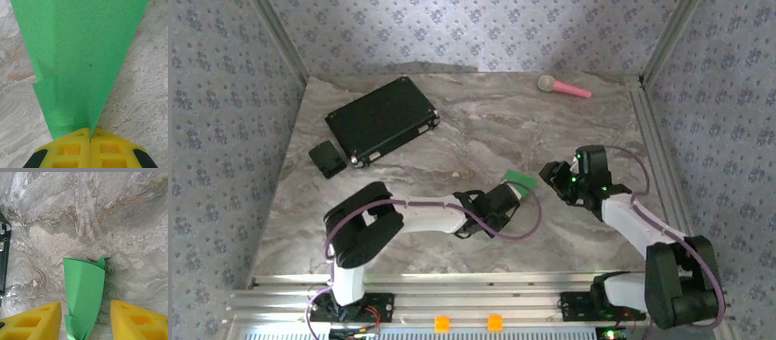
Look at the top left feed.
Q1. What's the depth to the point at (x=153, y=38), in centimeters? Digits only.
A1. 9.0

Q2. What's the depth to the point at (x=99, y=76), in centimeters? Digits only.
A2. 8.9

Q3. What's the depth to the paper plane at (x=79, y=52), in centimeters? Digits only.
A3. 9.2

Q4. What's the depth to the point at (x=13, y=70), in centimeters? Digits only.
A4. 11.1

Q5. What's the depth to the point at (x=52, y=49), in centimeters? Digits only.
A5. 9.6

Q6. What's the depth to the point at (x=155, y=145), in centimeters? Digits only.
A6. 8.6

